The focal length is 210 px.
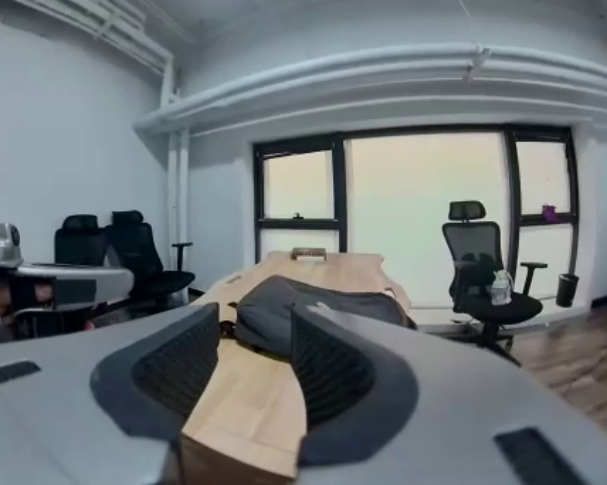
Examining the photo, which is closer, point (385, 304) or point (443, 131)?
point (385, 304)

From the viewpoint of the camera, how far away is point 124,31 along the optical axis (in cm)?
83.7

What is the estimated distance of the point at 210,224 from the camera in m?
2.034

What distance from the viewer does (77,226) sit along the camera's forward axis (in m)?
1.092

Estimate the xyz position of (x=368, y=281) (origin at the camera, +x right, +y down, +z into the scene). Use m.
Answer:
(0.284, 0.173, 0.966)

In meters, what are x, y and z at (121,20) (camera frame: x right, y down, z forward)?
(-1.354, -1.717, 0.718)

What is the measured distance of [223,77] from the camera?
5.238 feet

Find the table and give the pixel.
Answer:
[241,402]

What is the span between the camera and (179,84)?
1.709 m

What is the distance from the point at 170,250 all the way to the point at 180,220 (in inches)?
15.66

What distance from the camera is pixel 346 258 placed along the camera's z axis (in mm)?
1351

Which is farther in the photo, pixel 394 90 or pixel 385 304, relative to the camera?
pixel 394 90

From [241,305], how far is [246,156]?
173.6 cm

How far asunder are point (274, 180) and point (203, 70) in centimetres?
145.5

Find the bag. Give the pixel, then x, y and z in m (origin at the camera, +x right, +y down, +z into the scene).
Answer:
[343, 299], at (0.125, 0.177, 0.676)

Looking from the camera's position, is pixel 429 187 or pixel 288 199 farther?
pixel 288 199

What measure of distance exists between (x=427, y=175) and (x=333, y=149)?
0.862 metres

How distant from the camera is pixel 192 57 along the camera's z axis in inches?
63.88

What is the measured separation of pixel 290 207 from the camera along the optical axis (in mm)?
2144
